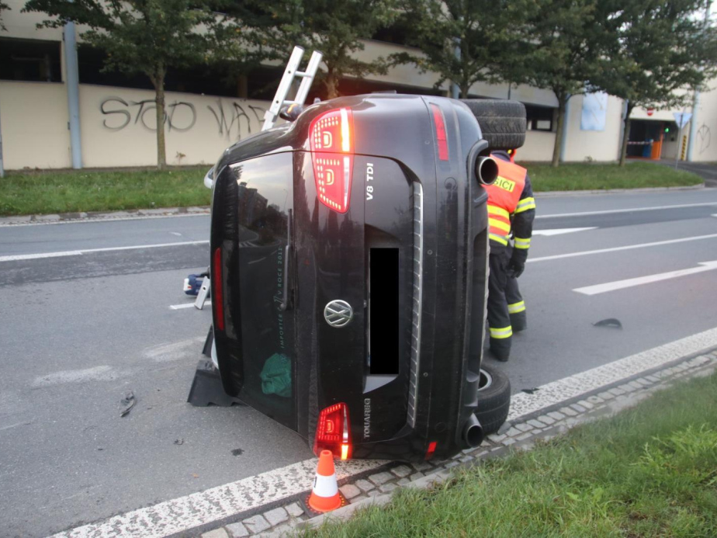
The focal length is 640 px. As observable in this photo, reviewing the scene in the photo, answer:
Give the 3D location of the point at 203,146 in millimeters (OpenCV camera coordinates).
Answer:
(-5485, -4344, 22489)

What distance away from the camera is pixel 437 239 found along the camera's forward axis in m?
2.86

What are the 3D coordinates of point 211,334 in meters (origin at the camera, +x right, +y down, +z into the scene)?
(-1.02, 0.46, 4.39)

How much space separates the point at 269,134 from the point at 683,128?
145 ft

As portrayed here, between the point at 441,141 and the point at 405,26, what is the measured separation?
2323 cm

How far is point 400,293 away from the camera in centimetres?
294

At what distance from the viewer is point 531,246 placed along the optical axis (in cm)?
1000

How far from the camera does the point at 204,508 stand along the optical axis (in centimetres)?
311

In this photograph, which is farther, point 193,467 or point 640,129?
point 640,129

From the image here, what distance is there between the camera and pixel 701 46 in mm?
25097

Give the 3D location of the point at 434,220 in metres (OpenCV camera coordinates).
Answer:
(0.34, -0.21, 2.84)

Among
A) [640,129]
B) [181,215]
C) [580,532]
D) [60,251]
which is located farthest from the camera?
[640,129]

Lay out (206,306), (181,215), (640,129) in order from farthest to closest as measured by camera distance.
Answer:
(640,129) > (181,215) > (206,306)

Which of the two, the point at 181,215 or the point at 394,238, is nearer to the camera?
the point at 394,238

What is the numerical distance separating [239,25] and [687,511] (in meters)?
18.8

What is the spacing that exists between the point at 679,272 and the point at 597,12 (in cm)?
1908

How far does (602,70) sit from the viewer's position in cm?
2369

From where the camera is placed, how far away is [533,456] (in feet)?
11.2

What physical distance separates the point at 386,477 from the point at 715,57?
27789mm

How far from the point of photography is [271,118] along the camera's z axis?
5.49 meters

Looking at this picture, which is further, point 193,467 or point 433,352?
point 193,467

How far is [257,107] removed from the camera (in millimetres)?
23622

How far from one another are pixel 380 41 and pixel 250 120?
6.31 meters
